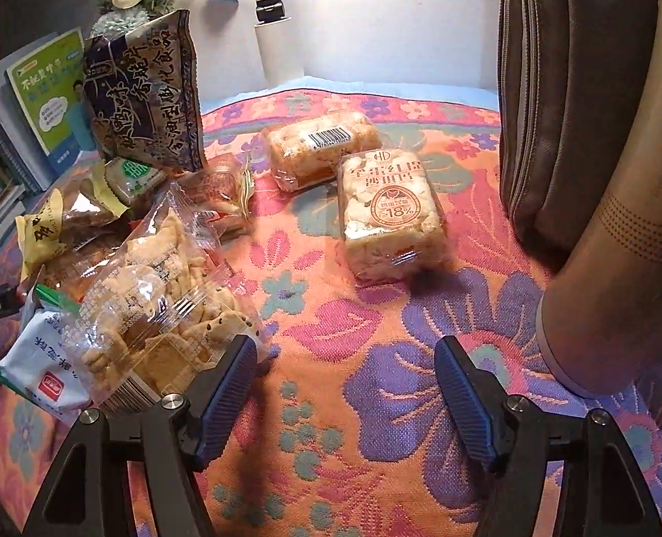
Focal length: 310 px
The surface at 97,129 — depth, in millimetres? The range from the camera to the surface at 97,129 is 151 mm.
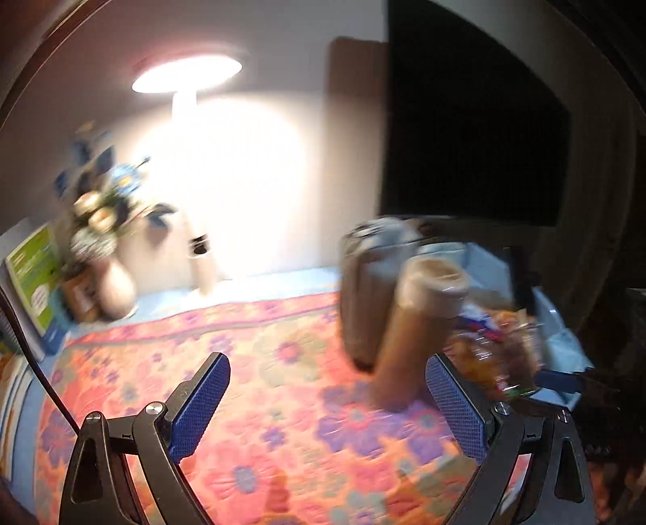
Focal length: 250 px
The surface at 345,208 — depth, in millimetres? The range from the camera to the surface at 345,208 is 562 mm.
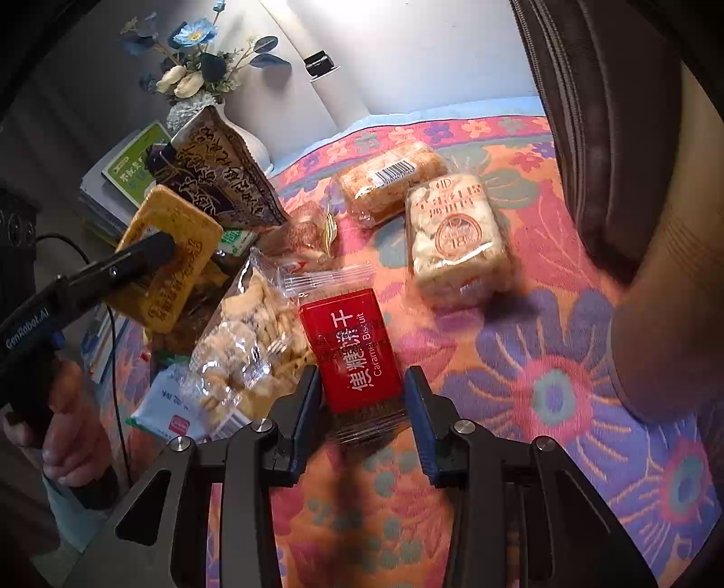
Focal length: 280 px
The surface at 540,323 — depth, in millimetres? The range from the camera to the surface at 540,323 is 112 mm.
